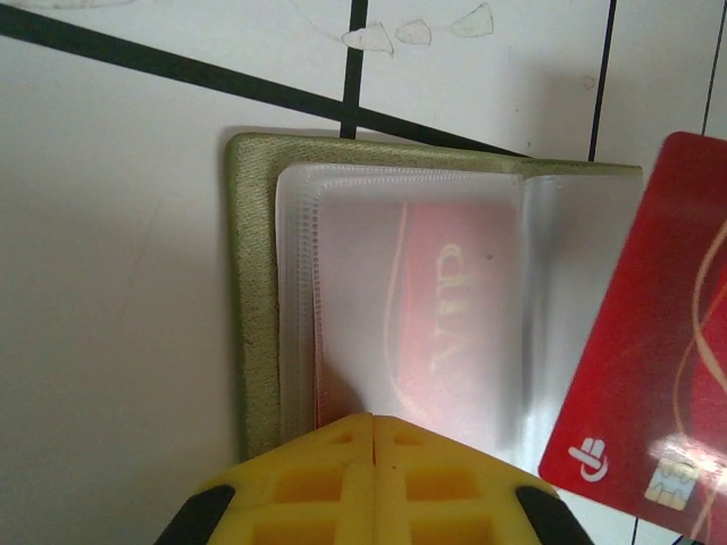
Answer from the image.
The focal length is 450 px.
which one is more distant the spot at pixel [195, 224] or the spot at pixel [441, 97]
spot at pixel [441, 97]

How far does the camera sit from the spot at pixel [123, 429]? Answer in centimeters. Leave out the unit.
7.4

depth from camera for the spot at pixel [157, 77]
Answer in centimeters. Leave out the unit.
7.0

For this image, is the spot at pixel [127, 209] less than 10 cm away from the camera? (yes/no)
yes

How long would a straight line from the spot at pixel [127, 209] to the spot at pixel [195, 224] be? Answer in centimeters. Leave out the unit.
1.1

